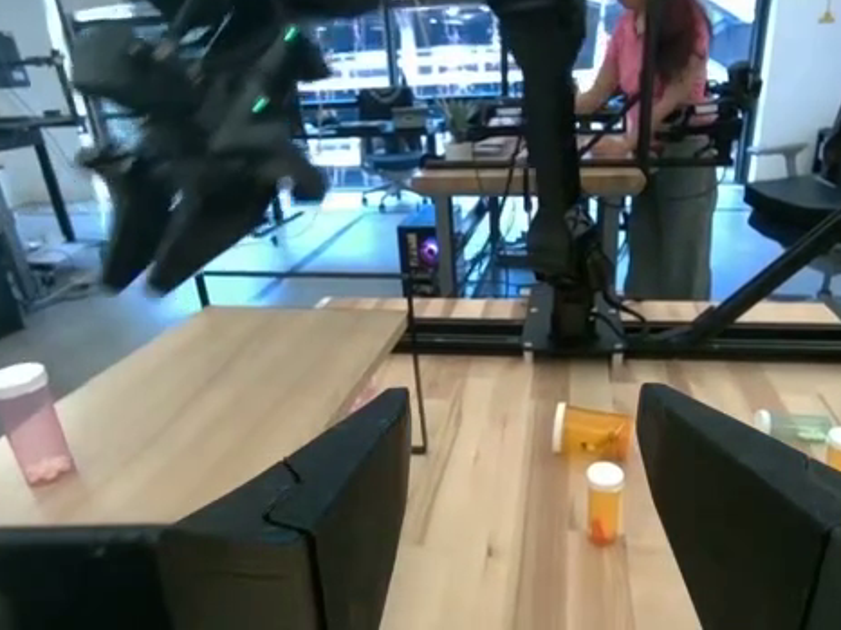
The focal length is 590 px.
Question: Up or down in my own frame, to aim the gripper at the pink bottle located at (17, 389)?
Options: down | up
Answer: down

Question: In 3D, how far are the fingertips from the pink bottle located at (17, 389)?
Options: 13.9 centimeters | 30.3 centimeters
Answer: 30.3 centimeters

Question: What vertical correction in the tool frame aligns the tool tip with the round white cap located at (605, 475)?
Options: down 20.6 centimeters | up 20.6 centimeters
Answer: down 20.6 centimeters

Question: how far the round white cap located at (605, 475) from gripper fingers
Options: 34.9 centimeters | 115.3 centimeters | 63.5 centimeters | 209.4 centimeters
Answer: 34.9 centimeters

